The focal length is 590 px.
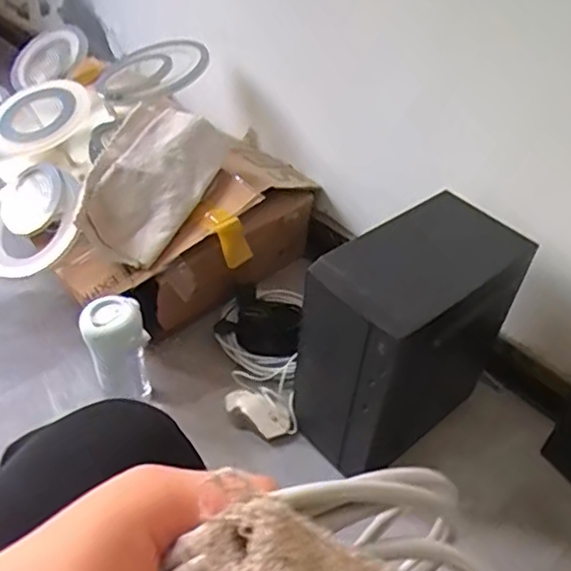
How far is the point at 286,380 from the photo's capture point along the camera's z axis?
37.18 inches

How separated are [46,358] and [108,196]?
0.379 m

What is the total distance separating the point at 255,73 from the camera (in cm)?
116.4

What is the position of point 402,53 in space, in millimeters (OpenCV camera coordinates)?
(268, -529, 1354)

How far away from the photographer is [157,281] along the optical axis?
92.8 centimetres

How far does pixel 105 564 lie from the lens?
16.4 centimetres

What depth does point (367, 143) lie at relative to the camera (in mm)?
1361

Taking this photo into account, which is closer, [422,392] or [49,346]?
[422,392]

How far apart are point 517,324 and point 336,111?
628 millimetres

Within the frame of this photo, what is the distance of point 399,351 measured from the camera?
0.689 meters

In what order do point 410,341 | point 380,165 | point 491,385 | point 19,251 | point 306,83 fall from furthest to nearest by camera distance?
point 380,165 → point 306,83 → point 491,385 → point 19,251 → point 410,341

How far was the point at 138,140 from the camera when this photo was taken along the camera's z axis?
3.158 feet

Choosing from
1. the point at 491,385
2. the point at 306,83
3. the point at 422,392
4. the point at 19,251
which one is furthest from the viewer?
the point at 306,83

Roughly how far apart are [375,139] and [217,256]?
1.860 ft

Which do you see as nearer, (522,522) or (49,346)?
(522,522)

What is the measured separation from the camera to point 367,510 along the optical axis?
185mm

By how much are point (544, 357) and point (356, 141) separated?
0.642 m

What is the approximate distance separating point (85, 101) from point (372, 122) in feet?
2.128

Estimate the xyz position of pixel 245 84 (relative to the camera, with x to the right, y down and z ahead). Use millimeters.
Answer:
(-79, -393, 1159)

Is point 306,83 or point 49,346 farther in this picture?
point 306,83

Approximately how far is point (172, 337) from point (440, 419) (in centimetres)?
47.8

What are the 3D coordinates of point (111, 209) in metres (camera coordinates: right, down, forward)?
(-0.263, -0.114, 0.895)

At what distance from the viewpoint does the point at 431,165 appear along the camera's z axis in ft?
4.695
